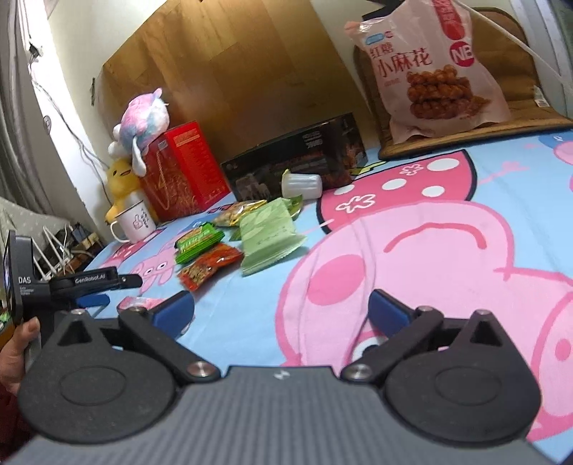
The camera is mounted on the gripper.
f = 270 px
Find the depth of the pale green pack at x=269, y=231. A rough figure will do.
Approximately 10 inches.

How much more distant than the surface at x=428, y=250 is the big pink snack bag at x=432, y=67? A rough figure will do.
That's about 5 inches.

what is distance of the surface at x=196, y=8 to the camera
A rough figure will do.
Estimated at 17 inches.

quick q: the surface at x=164, y=59 under 12 inches from the cam?
No

How much more distant from the viewpoint is the surface at x=144, y=189 than the surface at x=282, y=126? A rough figure will do.
4 inches, approximately.

Say the depth of the surface at x=263, y=264. A rough figure will do.
Its depth is about 9 inches.

What's the length of the vector from the pale green pack at x=269, y=231 to the big pink snack bag at x=432, y=67? A rough figure will do.
Approximately 13 inches.

